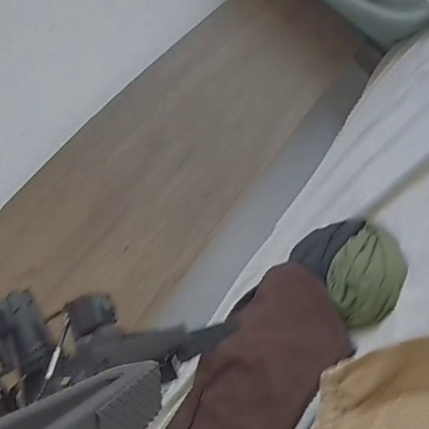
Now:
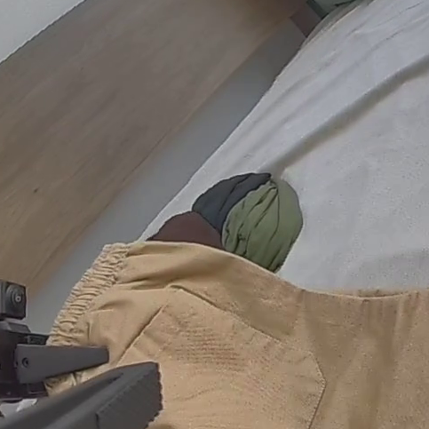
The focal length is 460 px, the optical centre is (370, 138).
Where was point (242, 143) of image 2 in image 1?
[323, 188]
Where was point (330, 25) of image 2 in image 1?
[393, 62]
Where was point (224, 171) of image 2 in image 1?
[312, 218]
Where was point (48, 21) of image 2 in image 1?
[121, 85]
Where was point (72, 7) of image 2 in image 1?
[143, 69]
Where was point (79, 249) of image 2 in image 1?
[173, 301]
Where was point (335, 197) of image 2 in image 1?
out of view
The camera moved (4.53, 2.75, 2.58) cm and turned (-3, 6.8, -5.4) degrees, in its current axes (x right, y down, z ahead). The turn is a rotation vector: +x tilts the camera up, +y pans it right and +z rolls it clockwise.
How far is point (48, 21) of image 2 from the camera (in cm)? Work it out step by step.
Same point in image 1: (121, 85)
Lens distortion: too large to triangulate
Depth by eye ≈ 92.9 cm
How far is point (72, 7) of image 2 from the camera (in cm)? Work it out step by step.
Same point in image 1: (143, 69)
Lens distortion: too large to triangulate
Depth by eye ≈ 97.8 cm
